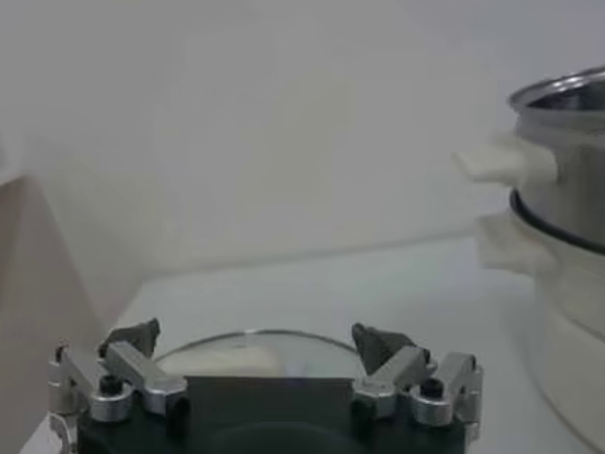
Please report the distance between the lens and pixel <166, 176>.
69.2 cm or so.

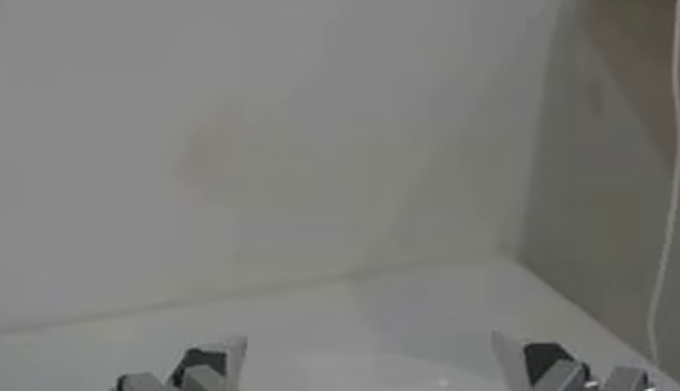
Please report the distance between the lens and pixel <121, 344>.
51.0 cm or so.

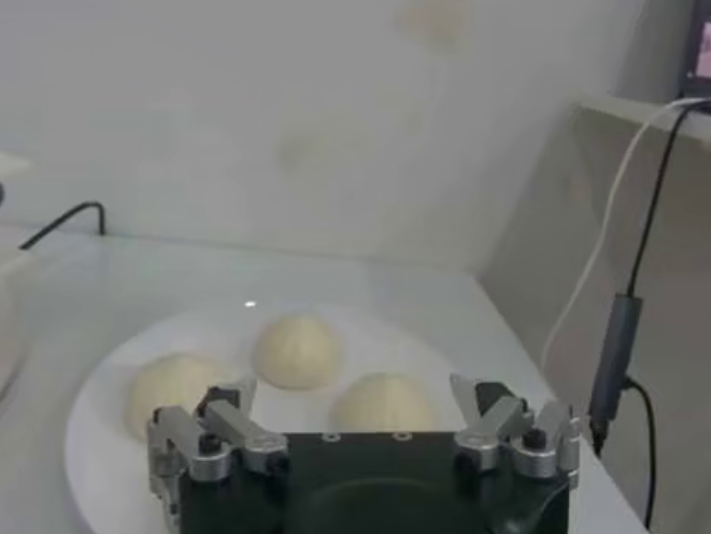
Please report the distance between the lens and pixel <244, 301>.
56.4 cm or so.

